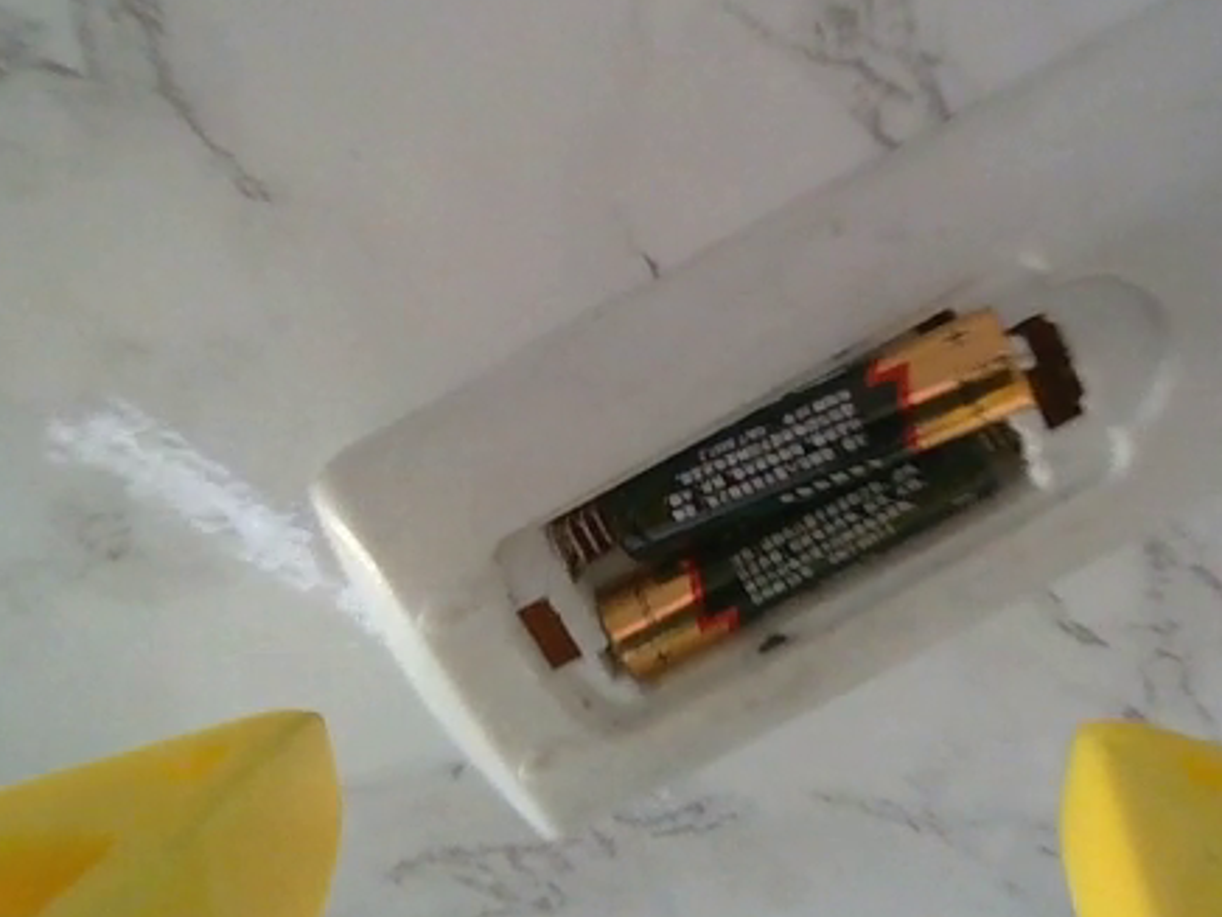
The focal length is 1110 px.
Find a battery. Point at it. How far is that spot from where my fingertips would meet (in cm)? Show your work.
Where the fingertips would meet: at (701, 771), depth ≈ 9.3 cm
Battery: at (674, 609), depth ≈ 11.0 cm
Ahead = object depth - fingertip depth = 11.0 - 9.3 = 1.7 cm
Right of the fingertips ≈ -0.3 cm
Down from the fingertips ≈ -1.0 cm
Distance = √(ahead² + right² + down²) = √(1.7² + (-0.3)² + (-1.0)²) = 2.0 cm
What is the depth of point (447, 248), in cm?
12.1
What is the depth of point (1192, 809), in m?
0.073
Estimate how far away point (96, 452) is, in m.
0.124
